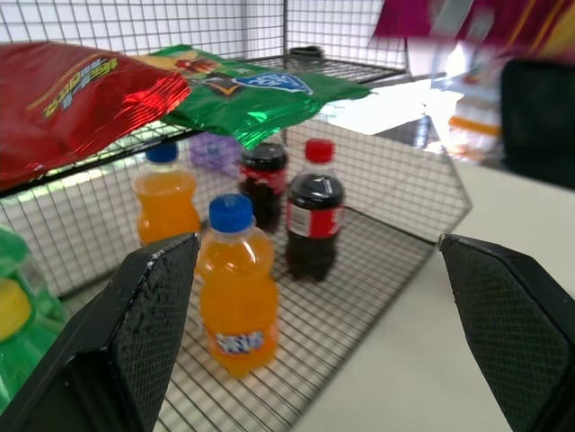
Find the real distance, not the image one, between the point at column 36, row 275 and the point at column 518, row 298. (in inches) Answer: About 12.6 in
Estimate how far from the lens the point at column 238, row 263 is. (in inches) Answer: About 9.4 in
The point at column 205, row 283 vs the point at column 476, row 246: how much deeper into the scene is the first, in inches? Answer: About 6.4 in
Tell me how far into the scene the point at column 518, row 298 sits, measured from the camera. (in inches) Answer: About 2.7 in
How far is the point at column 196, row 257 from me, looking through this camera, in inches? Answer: About 3.8 in
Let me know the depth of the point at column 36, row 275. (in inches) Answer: About 10.8 in
